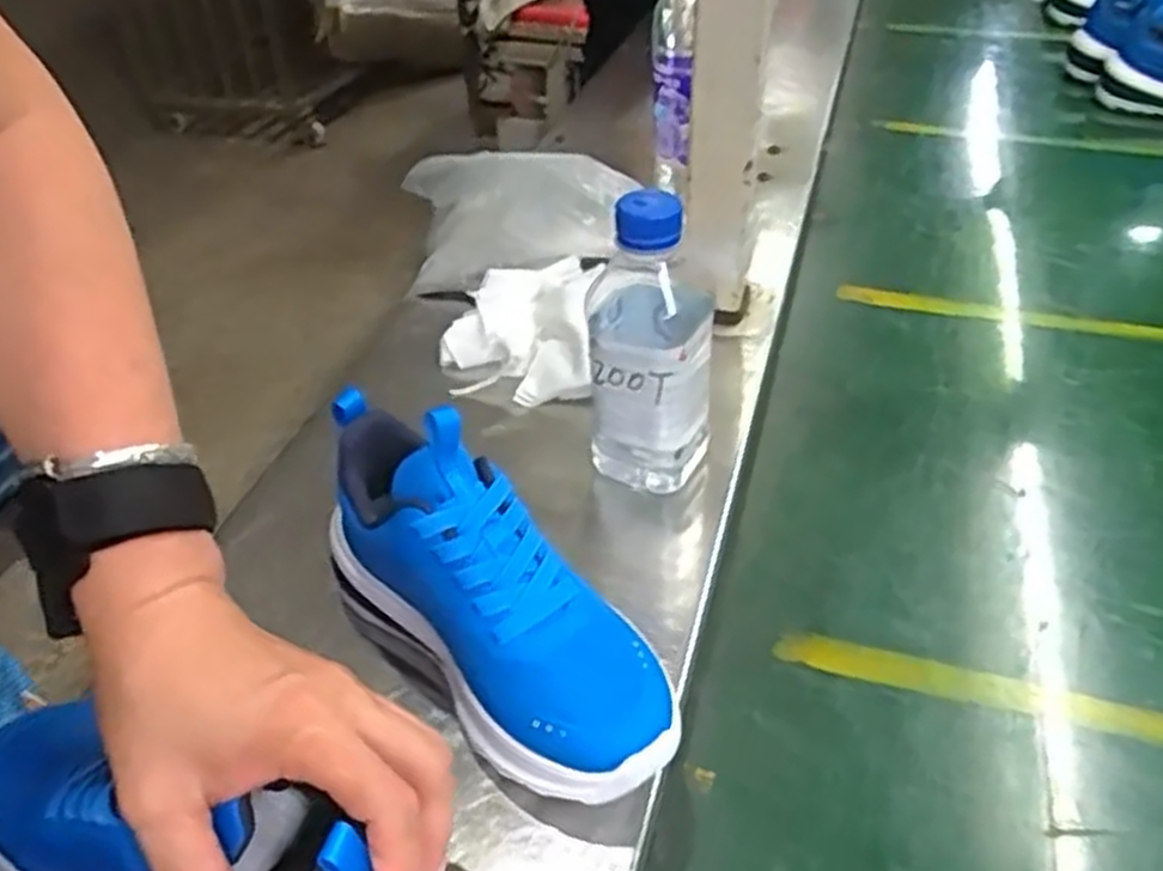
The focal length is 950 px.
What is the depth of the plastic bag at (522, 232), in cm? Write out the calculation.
Edges: (417, 195), (636, 180)
Physical span ≈ 15.8 cm
Span in the image = √((636 − 417)² + (195 − 180)²) = 220 px
Distance from the camera = focal length × physical span / span in the image = 950 × 15.8 / 220 = 68.2 cm
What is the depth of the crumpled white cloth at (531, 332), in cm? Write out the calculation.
Edges: (439, 341), (588, 341)
Physical span ≈ 10.0 cm
Span in the image = 588 − 439 = 149 px
Distance from the camera = focal length × physical span / span in the image = 950 × 10.0 / 149 = 63.8 cm
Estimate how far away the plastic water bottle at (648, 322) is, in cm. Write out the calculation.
Edges: (650, 188), (650, 494)
Physical span ≈ 16.3 cm
Span in the image = 494 − 188 = 306 px
Distance from the camera = focal length × physical span / span in the image = 950 × 16.3 / 306 = 50.6 cm
